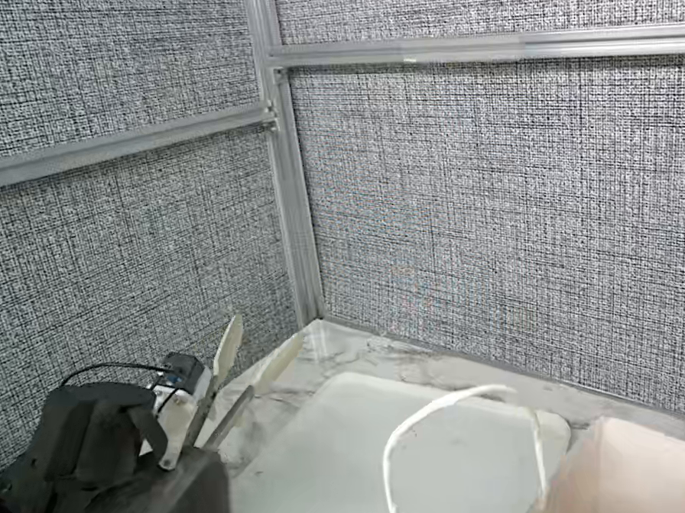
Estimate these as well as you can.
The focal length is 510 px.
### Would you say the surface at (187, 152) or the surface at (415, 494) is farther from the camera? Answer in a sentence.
The surface at (187, 152) lies farther out.

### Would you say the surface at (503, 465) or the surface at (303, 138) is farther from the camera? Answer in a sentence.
The surface at (303, 138) lies farther out.

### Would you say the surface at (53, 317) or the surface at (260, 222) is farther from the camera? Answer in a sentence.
The surface at (260, 222) lies farther out.

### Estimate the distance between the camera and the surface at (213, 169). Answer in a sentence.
I'd say 94 centimeters.

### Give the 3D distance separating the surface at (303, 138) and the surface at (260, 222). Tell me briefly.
Estimated: 17 centimeters.

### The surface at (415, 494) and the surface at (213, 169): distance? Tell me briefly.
Roughly 58 centimeters.

